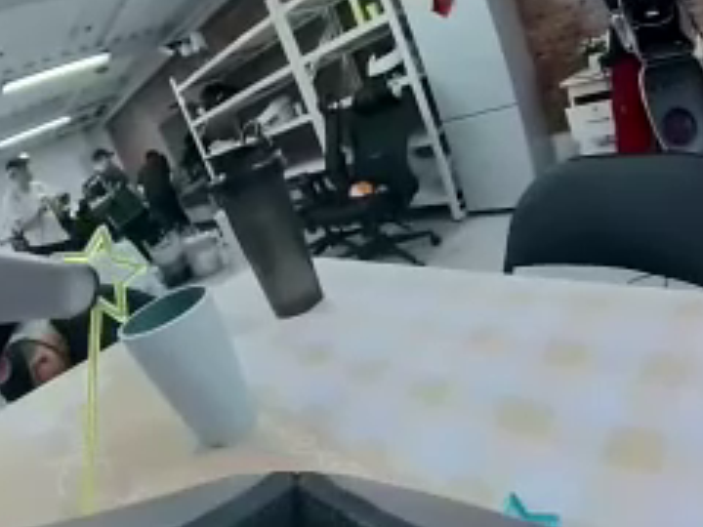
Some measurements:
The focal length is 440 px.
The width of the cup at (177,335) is 6 centimeters.
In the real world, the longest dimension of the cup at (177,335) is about 13 centimeters.
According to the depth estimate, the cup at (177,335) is 31 centimeters from the camera.
